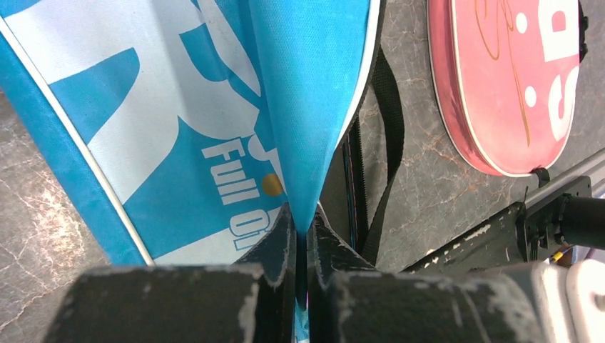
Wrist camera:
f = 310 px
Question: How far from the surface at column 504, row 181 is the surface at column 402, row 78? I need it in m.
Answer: 0.190 metres.

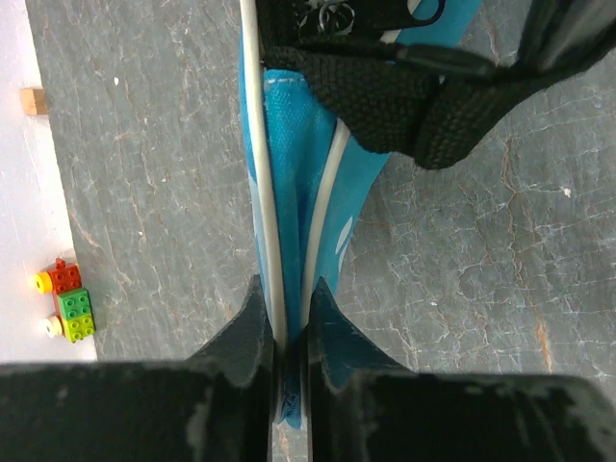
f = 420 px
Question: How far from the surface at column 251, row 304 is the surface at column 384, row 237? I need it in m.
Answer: 0.195 metres.

